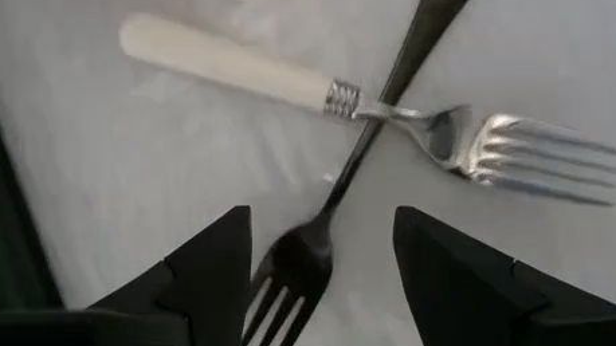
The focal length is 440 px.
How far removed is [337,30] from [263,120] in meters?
0.040

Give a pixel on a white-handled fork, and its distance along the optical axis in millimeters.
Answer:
(239,65), 145 millimeters

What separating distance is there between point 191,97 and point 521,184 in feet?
0.382

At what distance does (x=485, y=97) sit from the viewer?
142 mm

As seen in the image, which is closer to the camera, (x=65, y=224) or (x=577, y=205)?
(x=577, y=205)

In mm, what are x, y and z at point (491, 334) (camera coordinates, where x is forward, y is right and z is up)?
(68, 28, -24)

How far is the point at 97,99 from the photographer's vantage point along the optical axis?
164 mm

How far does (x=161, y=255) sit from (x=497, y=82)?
13.2cm

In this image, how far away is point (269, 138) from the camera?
0.154 metres

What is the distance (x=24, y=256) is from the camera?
0.167m

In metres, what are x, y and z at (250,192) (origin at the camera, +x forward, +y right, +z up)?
(0.156, -0.021, -0.007)

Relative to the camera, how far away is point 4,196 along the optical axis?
16.8 centimetres

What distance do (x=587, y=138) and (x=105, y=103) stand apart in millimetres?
168

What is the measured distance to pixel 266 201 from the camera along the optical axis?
6.10 inches

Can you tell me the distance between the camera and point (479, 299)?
0.071 m

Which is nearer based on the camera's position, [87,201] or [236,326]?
[236,326]

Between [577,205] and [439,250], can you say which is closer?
[439,250]

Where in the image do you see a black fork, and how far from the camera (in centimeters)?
(420, 19), 14.1 centimeters

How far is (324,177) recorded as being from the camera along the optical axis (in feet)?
0.496
